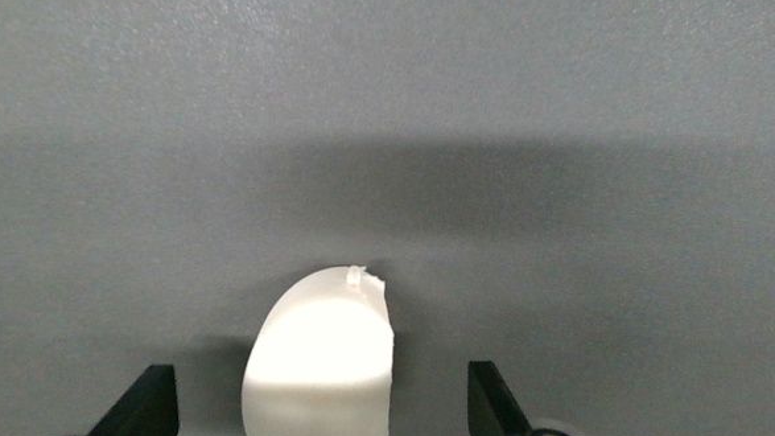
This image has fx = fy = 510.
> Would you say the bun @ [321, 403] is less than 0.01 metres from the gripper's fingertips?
no
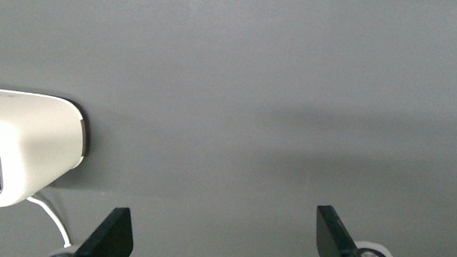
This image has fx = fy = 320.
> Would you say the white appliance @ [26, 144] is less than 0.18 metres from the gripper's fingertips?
no
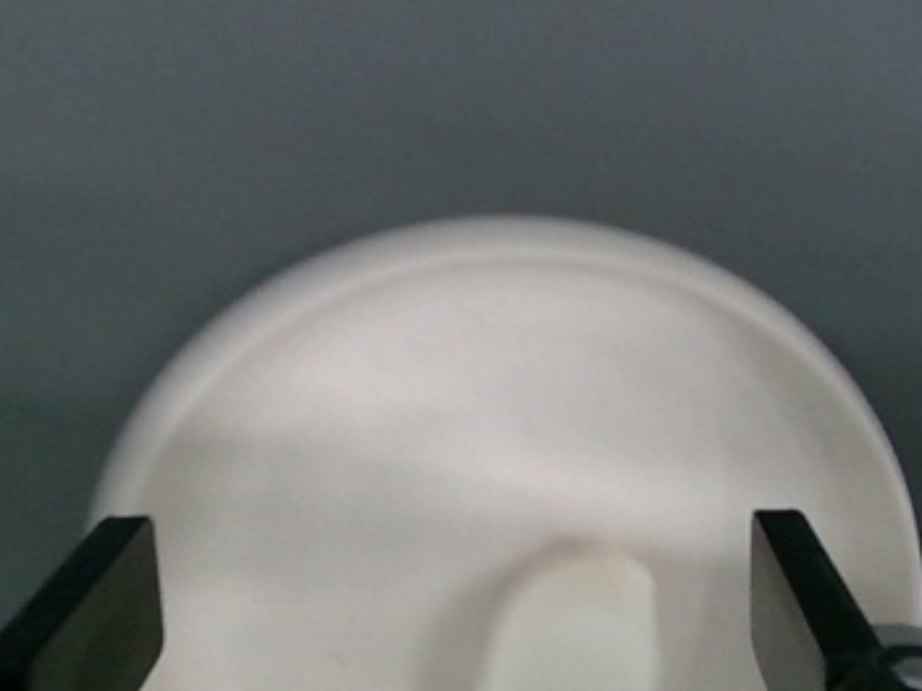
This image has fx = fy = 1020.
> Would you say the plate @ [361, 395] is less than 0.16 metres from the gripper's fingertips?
yes
